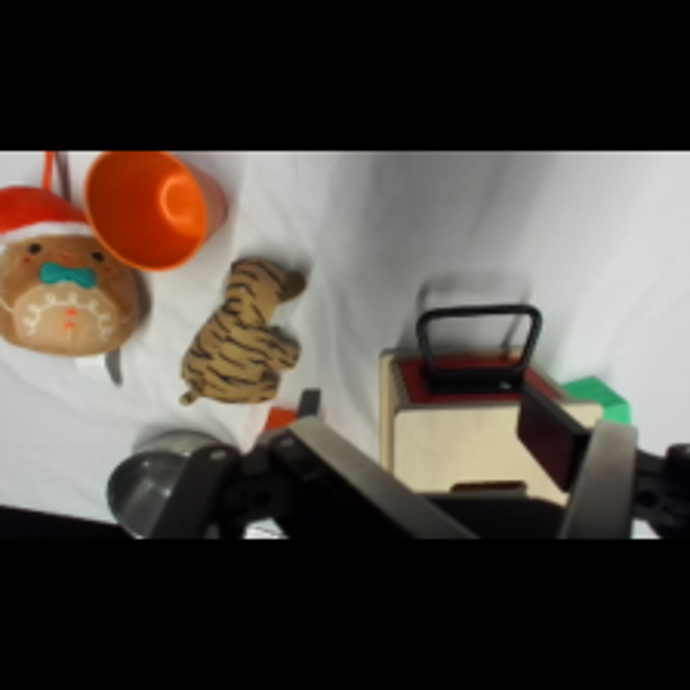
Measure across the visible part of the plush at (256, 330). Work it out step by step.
True span ≈ 12.2 cm
Edges: (218, 401), (288, 271)
Apparent span = sqrt((288 - 218)^2 + (401 - 271)^2) = 148 px
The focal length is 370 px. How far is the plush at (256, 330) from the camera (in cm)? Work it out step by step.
Depth = focal length * true span / apparent span = 370 * 12.2 / 148 = 30.5 cm
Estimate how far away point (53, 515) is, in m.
0.46
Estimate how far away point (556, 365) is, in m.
0.37
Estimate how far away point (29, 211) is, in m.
0.27
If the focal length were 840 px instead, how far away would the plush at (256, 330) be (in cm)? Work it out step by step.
Depth = focal length * true span / apparent span = 840 * 12.2 / 148 = 69.2 cm
